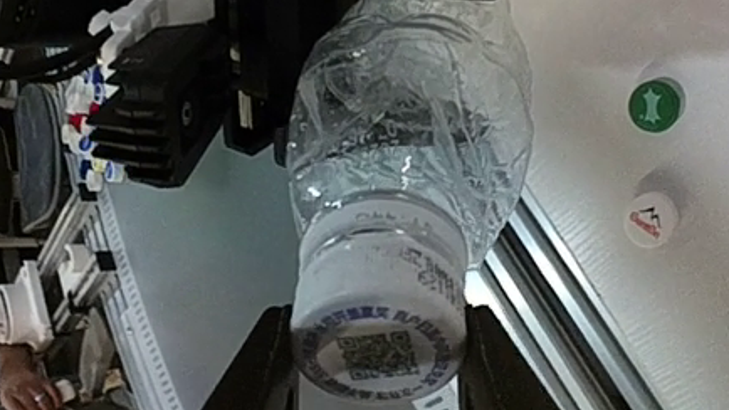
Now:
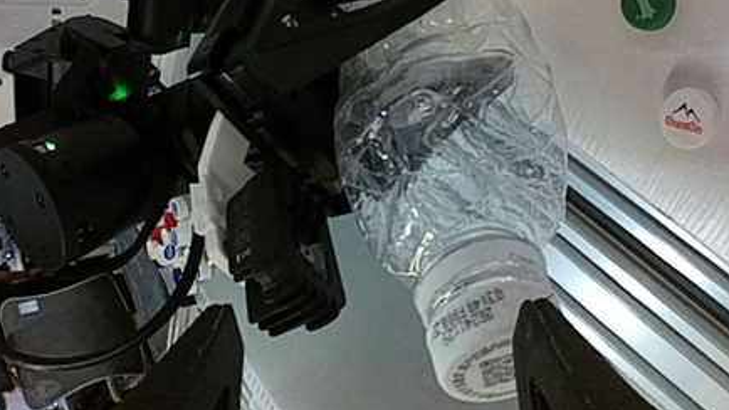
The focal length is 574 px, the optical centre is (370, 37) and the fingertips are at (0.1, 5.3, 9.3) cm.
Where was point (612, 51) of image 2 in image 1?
[604, 134]
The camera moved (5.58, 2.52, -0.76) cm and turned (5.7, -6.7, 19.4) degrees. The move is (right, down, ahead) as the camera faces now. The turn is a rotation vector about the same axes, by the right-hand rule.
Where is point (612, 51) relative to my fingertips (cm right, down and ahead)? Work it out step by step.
In image 1: (604, 134)
Lens distortion: noticeable, but triangulation still works here
Corrected for the turn = (604, 134) rotated by (-5.7, 6.7, -19.4) degrees = (721, 98)
Parallax in x = 721 - 612 = 109 px
Pixels from centre = 721 - 370 = 351 px
Depth = (focal length × move right - pixels from centre × move ahead) / parallax = (574 × 5.58 - 351 × (-0.76)) / 109 = (3202.92 - (-266.76)) / 109 = 3469.68 / 109 = 31.8 cm
Right of the camera ≈ 14.3 cm
Down from the camera ≈ 0.8 cm
Offset = (right, down, depth) - fingertips = (14.3, 0.8, 31.8) - (0.1, 5.3, 9.3) = (14.2, -4.5, 22.5) cm
Between the fingers? no
